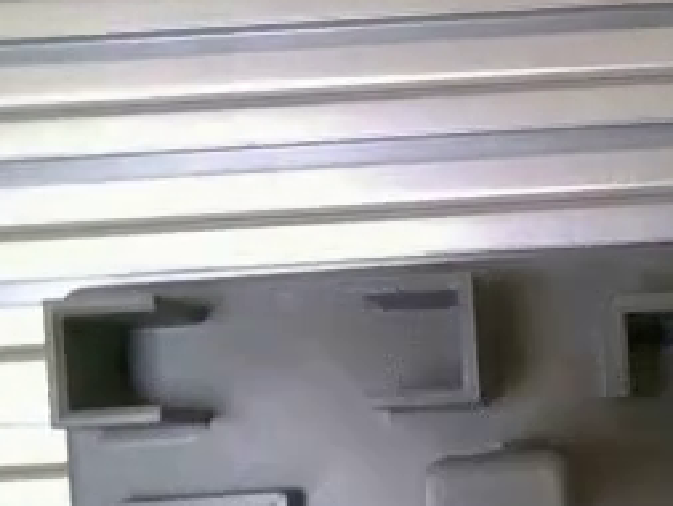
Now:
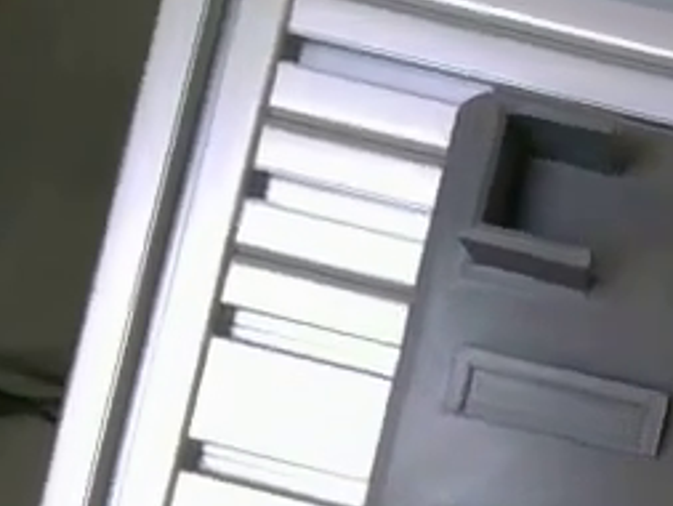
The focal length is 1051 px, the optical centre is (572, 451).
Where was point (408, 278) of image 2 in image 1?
[62, 456]
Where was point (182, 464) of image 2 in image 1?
out of view
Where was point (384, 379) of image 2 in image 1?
out of view
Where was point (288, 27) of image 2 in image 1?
out of view
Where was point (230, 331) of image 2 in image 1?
out of view
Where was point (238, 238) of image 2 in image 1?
out of view
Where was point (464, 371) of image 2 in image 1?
out of view
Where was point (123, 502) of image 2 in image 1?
out of view
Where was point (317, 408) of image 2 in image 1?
out of view
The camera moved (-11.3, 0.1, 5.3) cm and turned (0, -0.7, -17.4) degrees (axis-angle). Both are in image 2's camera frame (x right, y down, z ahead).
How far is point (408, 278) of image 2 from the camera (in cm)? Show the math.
In image 1: (62, 456)
Lens distortion: small
With the camera's turn undone = (62, 456) rotated by (0, 0.7, 17.4) degrees = (99, 306)
Shift in x = 99 - 408 = -309 px
Pixels from centre = 99 - 572 = -473 px
Depth = (focal length × move right - pixels from centre × move ahead) / shift = (1051 × (-11.3) - (-473) × 5.3) / (-309) = (-11876.3 - (-2506.9)) / (-309) = -9369.4 / (-309) = 30.3 cm
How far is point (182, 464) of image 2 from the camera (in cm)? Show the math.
In image 1: out of view, so can't triangulate
Depth by eye ≈ 30.2 cm
